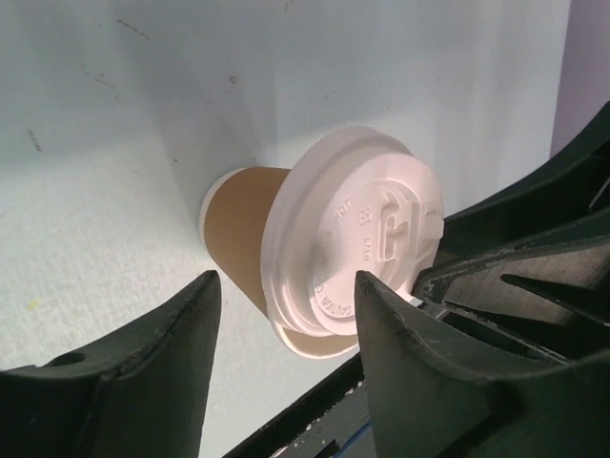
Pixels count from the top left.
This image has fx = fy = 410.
The actual distance between point <604, 264> and point <305, 403> is close to 25.2 centimetres.
From where the picture was taken, point <104, 155> is about 18.9 centimetres away.
The camera is separated from point <220, 212> by 20.8 centimetres.
Looking through the camera, point <305, 403> is about 34.5 centimetres away.
Point <604, 264> has a depth from the camera of 16.8 centimetres.
Point <349, 165> lies at roughly 14.7 centimetres from the camera.
Of the pair point <217, 407> and point <277, 222>, the one farther out is point <217, 407>.
The Euclidean distance from point <277, 222> to point <349, 165> measures 3.3 centimetres.
